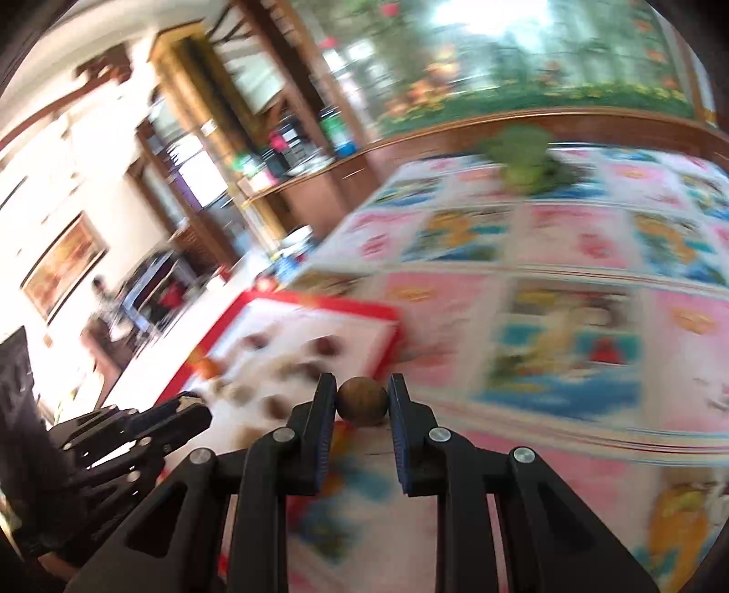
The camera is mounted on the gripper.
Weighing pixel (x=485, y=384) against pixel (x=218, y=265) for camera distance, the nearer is pixel (x=485, y=384).
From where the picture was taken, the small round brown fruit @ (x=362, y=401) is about 0.1 m away.
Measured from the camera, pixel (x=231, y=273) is 3.2 m away.
